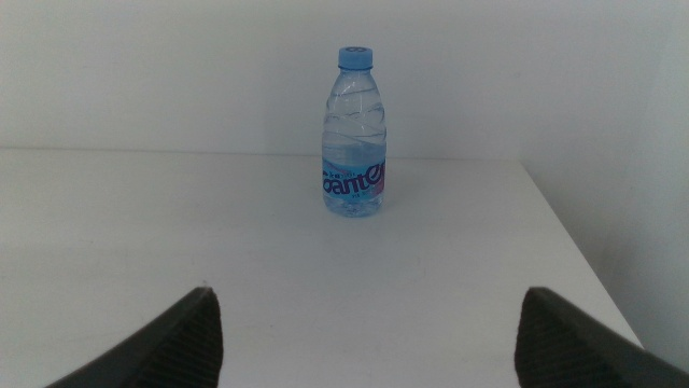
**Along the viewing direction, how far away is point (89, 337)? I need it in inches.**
13.8

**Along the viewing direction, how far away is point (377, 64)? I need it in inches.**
23.3

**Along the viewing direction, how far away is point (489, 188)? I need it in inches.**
23.0

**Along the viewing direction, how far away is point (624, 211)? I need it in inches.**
25.6

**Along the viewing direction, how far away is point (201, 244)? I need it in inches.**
18.2

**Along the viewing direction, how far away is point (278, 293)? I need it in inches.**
15.8

